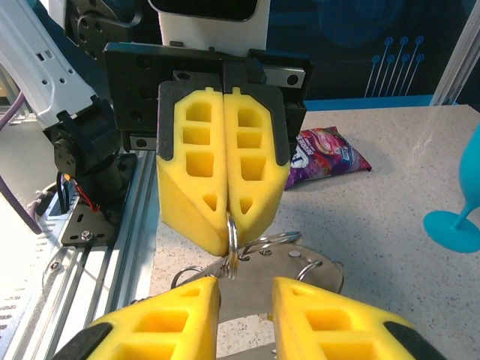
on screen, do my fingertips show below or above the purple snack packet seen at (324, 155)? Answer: Below
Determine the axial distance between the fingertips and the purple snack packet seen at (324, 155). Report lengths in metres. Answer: About 0.400 metres
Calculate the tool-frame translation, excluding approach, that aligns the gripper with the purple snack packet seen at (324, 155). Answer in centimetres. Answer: Right 13.8 centimetres and down 10.7 centimetres
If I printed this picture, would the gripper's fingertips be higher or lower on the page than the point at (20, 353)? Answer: Higher
